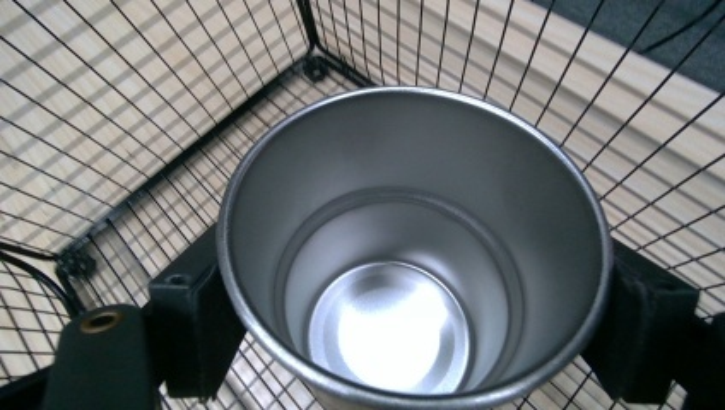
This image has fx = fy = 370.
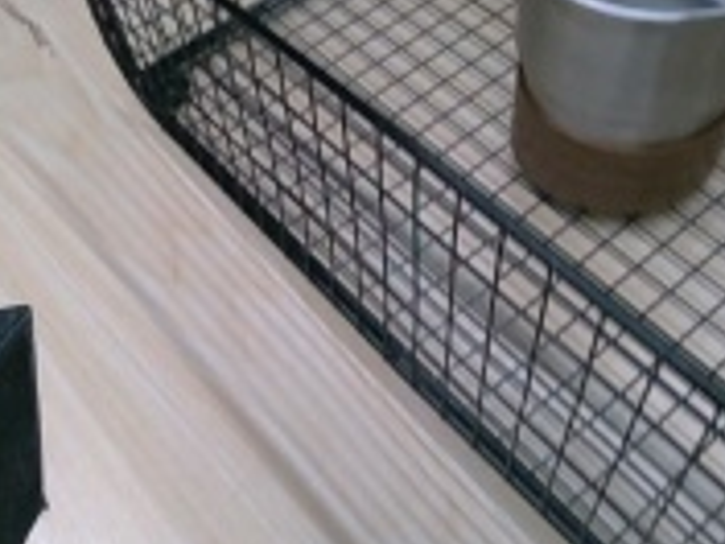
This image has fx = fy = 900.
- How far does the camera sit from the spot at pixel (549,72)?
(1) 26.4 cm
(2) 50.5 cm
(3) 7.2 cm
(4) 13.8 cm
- 1
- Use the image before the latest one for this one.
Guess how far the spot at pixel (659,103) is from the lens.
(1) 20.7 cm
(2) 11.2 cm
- 1
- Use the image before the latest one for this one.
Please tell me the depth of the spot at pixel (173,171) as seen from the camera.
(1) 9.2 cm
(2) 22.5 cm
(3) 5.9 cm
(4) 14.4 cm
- 2
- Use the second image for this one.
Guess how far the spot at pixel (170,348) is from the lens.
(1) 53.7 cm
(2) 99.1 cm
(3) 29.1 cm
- 3
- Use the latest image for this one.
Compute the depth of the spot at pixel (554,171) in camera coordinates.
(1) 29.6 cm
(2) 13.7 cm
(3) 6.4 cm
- 1
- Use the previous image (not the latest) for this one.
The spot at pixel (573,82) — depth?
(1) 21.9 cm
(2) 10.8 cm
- 1
